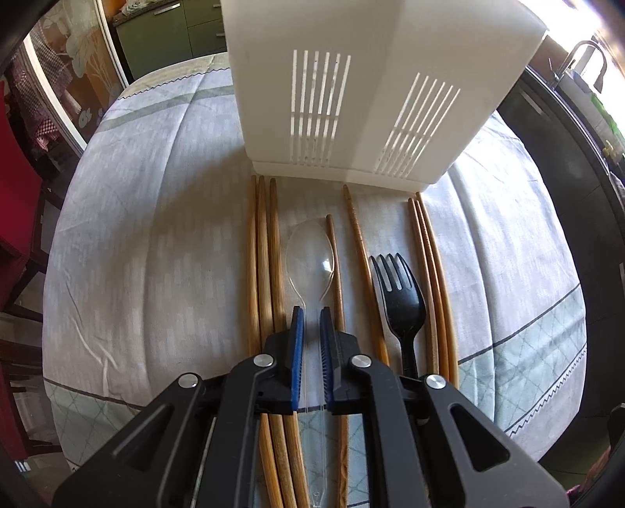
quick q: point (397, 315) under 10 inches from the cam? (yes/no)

Yes

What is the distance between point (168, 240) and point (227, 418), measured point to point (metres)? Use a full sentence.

Point (168, 240) and point (227, 418) are 0.126 metres apart.

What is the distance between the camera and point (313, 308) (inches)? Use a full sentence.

The range from the camera to point (313, 308) is 5.2 inches.

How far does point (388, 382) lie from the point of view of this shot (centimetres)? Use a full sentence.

From the viewpoint of this photo, point (388, 382) is 6.6 centimetres away.

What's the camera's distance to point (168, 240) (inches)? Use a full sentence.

The range from the camera to point (168, 240) is 5.5 inches.

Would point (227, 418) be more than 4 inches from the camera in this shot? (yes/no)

No

